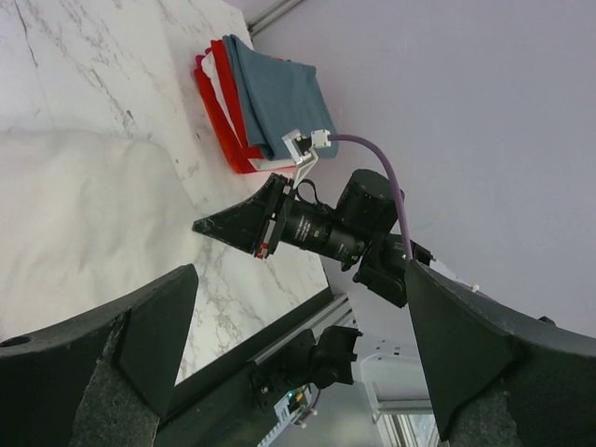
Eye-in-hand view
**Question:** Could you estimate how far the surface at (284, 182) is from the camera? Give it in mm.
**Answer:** 432 mm

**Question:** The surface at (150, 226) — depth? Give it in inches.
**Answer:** 19.0 in

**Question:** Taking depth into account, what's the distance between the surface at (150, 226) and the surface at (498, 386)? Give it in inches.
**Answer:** 18.6 in

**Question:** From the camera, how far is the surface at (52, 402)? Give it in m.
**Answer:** 0.064 m

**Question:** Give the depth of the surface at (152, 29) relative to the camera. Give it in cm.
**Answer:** 61.5 cm

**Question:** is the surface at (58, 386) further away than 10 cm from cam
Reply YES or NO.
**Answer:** NO

